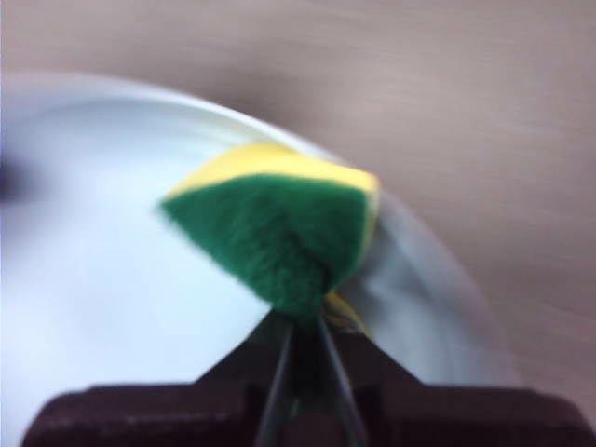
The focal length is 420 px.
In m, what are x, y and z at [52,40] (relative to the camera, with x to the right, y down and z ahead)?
(-0.214, -0.155, 0.357)

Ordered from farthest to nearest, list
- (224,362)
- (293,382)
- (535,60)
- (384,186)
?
(535,60) > (384,186) > (293,382) > (224,362)

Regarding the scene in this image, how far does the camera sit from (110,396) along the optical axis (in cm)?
5.6

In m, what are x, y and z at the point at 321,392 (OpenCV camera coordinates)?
(0.004, 0.043, 0.106)

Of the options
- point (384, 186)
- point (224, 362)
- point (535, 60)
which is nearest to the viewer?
point (224, 362)

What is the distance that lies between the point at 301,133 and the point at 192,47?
0.400 ft

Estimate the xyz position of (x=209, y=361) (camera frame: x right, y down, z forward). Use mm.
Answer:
(-47, 67, 203)

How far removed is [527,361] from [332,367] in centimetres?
22.7

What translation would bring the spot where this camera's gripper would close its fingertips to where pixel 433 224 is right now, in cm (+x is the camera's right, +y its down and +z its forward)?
(9.0, -2.4, 16.0)

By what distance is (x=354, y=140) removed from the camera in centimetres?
31.4

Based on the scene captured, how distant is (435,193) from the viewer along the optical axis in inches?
11.82

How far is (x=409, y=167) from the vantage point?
0.31 metres

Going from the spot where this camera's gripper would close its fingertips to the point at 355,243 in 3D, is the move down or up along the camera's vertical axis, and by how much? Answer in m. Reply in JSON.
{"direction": "up", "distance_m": 0.020}

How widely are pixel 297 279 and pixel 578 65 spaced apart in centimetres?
32.8

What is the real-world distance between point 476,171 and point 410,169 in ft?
0.15

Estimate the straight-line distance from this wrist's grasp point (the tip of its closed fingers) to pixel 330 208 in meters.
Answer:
0.03

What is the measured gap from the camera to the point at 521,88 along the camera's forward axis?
0.32 m

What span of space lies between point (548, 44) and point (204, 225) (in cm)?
33.6

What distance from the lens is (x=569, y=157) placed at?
0.992 feet

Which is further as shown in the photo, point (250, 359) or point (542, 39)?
point (542, 39)

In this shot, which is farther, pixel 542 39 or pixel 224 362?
pixel 542 39

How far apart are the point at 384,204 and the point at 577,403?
170mm

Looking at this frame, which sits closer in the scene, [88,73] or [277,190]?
[277,190]

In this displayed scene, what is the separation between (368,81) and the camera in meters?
0.33

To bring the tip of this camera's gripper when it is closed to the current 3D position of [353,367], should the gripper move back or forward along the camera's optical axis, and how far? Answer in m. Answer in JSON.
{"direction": "back", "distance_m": 0.048}

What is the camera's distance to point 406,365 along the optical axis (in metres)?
0.26

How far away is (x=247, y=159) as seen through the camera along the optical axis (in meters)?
0.15
